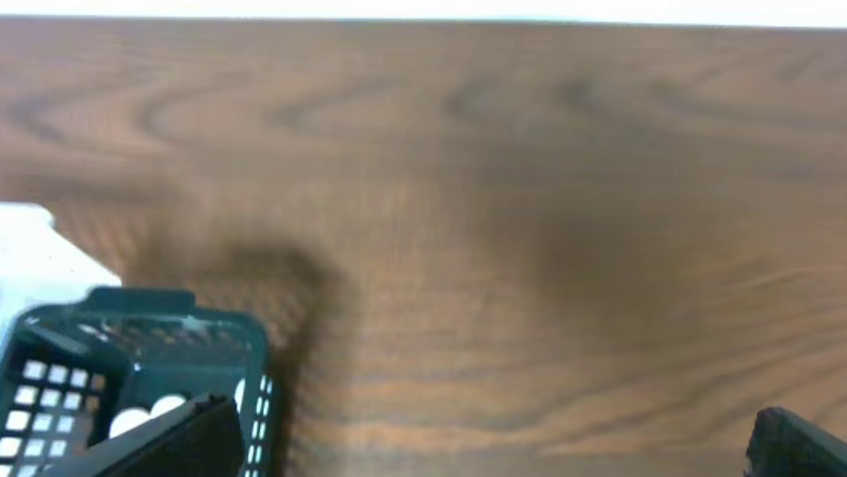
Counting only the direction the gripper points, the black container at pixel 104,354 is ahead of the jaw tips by 19 centimetres.
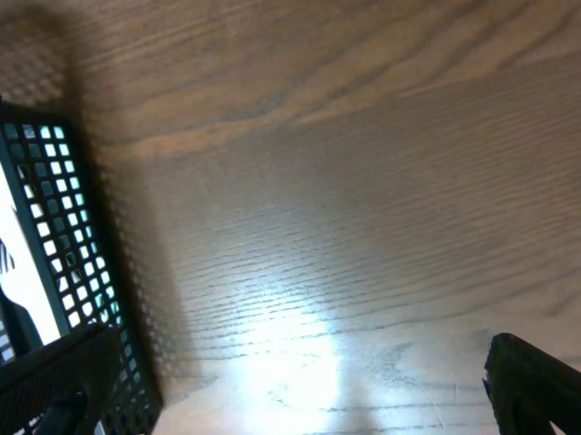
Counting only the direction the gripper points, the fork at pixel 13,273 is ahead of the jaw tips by 19 centimetres.
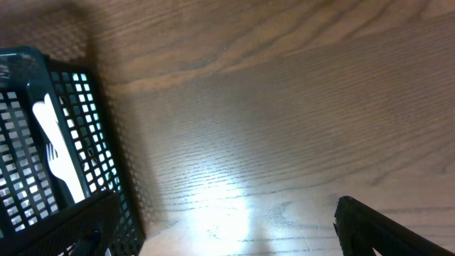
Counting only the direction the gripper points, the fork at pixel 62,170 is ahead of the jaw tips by 19 centimetres.
